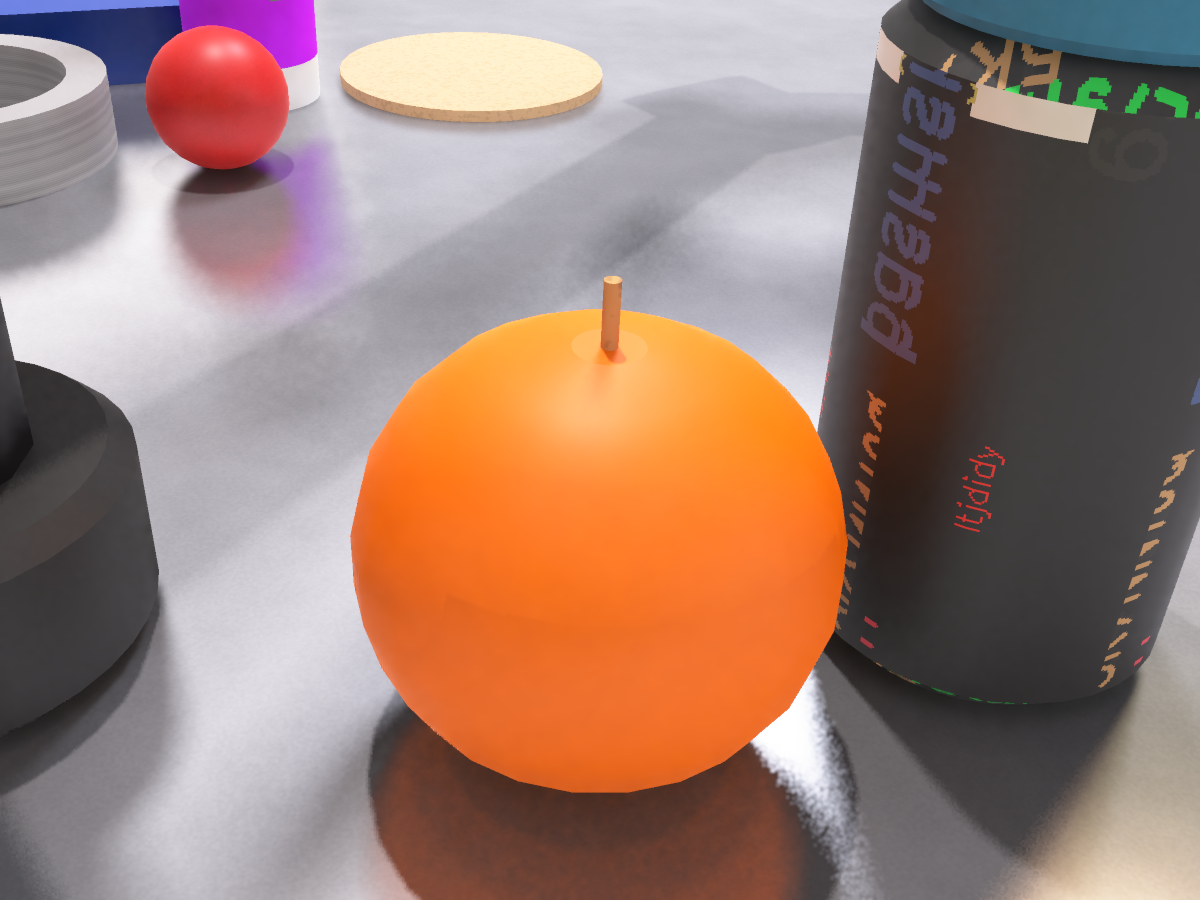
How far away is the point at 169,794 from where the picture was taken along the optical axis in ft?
0.65

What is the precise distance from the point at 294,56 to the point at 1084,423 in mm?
347

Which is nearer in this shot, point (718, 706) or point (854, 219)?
point (718, 706)

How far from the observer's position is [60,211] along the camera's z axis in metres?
0.38

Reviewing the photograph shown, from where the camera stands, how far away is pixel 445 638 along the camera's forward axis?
0.17 meters

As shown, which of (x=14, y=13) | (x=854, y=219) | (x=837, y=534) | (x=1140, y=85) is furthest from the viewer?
(x=14, y=13)

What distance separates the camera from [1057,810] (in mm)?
204

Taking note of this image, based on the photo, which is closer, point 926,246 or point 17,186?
point 926,246

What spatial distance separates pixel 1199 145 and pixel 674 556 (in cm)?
8.3

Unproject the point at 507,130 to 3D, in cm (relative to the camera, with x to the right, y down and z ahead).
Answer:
(-3.2, -11.1, 45.5)

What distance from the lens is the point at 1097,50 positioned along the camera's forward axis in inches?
6.43

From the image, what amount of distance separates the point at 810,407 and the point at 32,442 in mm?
168

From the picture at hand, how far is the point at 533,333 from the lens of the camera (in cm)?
18.7

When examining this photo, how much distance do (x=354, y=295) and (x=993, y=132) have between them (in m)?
0.21

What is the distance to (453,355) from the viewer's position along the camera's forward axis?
0.625ft

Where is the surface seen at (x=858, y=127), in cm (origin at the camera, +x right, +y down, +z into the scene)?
(9.3, -11.7, 47.4)

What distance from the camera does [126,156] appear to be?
419mm
